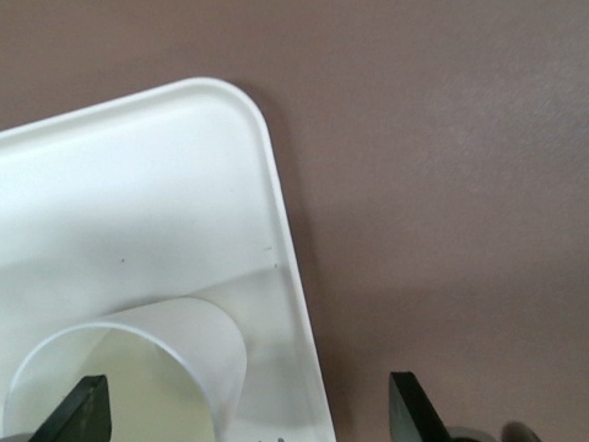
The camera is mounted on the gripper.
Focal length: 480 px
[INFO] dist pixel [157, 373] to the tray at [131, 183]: 9.5cm.
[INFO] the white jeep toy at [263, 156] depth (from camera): Not found.
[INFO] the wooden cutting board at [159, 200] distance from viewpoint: Wooden cutting board not visible.
